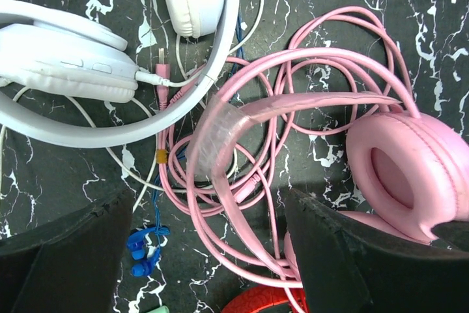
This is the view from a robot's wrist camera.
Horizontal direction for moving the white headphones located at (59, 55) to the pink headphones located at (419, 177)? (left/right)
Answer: right
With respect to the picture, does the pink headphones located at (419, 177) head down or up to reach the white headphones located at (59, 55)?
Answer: up
